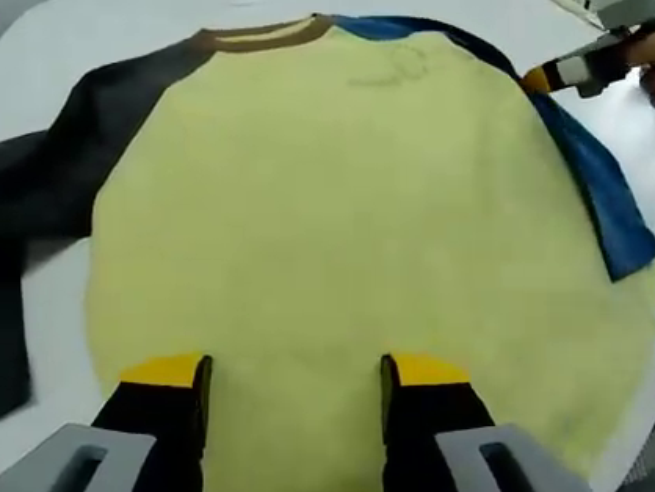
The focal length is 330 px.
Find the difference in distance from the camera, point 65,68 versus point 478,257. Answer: 7.7 cm
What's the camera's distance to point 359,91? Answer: 22.1 cm
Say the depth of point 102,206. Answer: 14.8 cm
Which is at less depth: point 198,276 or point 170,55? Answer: point 198,276
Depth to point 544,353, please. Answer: 13.5 cm
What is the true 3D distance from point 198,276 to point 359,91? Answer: 17.0 cm
